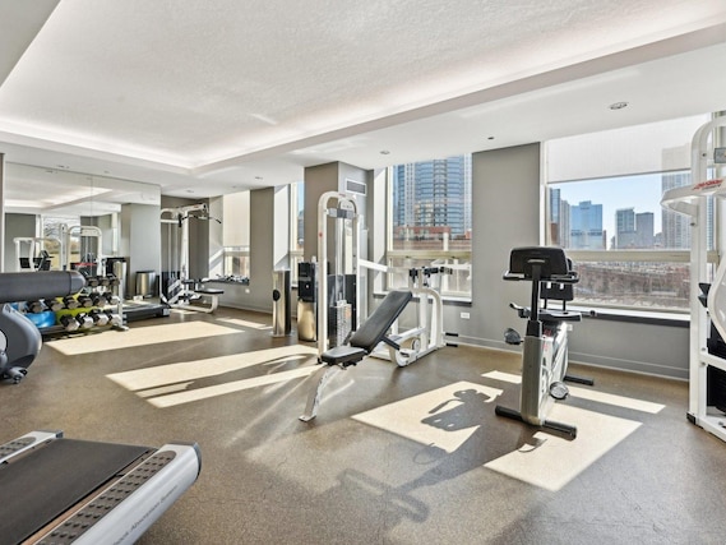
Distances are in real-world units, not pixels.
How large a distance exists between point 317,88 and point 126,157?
3592mm

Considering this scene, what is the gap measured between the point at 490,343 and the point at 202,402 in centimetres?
332

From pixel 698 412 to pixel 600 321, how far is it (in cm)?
150

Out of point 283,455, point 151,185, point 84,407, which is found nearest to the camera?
point 283,455

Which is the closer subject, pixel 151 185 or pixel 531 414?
pixel 531 414

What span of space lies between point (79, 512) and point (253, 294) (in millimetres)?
6623

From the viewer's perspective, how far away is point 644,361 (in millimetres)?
3744

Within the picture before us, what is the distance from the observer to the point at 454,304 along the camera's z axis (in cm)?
510

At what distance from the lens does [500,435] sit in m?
2.49

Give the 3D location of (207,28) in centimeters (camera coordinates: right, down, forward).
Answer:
(-108, -169, 272)

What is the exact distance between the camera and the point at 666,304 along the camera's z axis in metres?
3.83

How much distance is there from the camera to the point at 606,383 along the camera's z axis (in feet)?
11.4

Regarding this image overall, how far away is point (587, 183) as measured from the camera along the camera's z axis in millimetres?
4250

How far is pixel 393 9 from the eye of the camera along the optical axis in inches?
97.3

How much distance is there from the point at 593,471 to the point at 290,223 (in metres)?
6.53

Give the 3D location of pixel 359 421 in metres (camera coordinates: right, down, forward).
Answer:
(-0.02, 1.06, 2.74)

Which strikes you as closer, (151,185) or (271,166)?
(271,166)

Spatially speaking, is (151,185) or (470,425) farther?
(151,185)

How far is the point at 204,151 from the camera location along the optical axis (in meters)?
5.98

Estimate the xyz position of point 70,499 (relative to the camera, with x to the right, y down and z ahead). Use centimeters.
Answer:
(-107, 84, 147)

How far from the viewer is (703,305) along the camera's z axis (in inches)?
95.4

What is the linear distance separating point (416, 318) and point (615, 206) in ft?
9.28

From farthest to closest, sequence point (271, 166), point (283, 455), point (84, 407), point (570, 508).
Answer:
point (271, 166) > point (84, 407) > point (283, 455) > point (570, 508)
